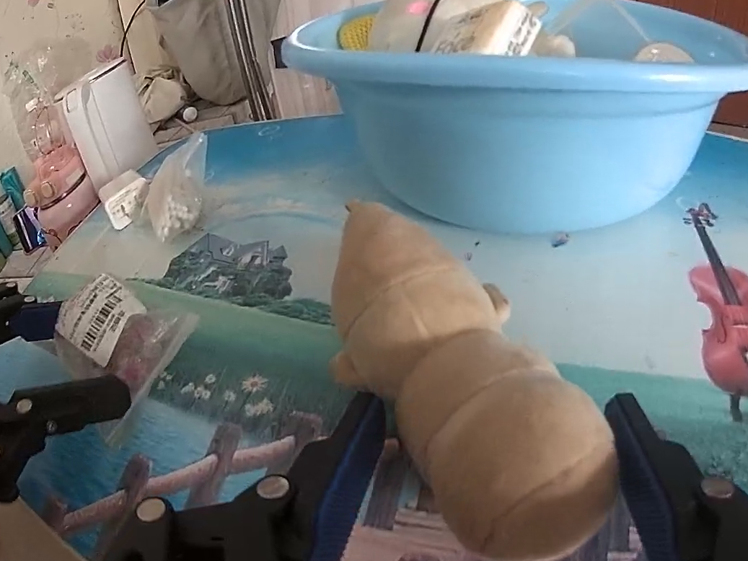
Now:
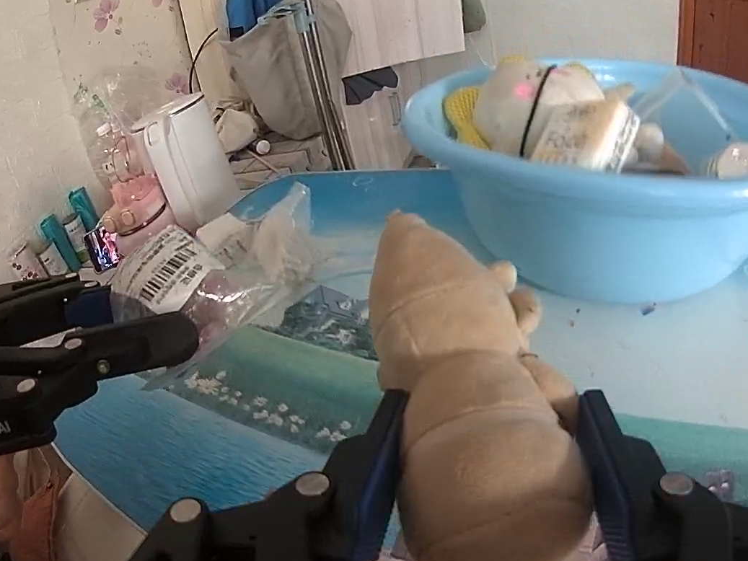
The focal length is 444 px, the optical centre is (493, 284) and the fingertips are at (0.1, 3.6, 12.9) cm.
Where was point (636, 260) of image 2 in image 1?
[543, 178]
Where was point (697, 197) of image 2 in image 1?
[604, 78]
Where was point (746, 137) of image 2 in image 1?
[668, 42]
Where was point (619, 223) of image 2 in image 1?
[519, 128]
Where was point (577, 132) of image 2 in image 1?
[466, 35]
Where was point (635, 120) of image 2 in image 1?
[534, 22]
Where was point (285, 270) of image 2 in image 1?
[170, 219]
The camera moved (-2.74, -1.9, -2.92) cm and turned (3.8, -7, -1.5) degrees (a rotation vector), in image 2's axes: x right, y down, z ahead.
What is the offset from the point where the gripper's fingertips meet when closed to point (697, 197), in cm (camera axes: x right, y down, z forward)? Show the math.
Match in image 1: (604, 78)
Lens distortion: too large to triangulate
Depth: about 14.1 cm
Right of the camera: about 7.1 cm
Down from the camera: about -3.0 cm
From the fingertips = (right, down, depth) - fingertips = (7.1, -3.0, 14.1) - (0.1, 3.6, 12.9) = (7.0, -6.6, 1.2) cm
Would closing now pinch that exact spot? no
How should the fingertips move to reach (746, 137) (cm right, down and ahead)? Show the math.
Match in image 1: (668, 42)
Lens distortion: too large to triangulate
Depth: about 26.1 cm
Right of the camera: about 17.6 cm
Down from the camera: about -10.3 cm
From the fingertips = (right, down, depth) - fingertips = (17.6, -10.3, 26.1) - (0.1, 3.6, 12.9) = (17.5, -13.9, 13.2) cm
Would closing now pinch that exact spot? no
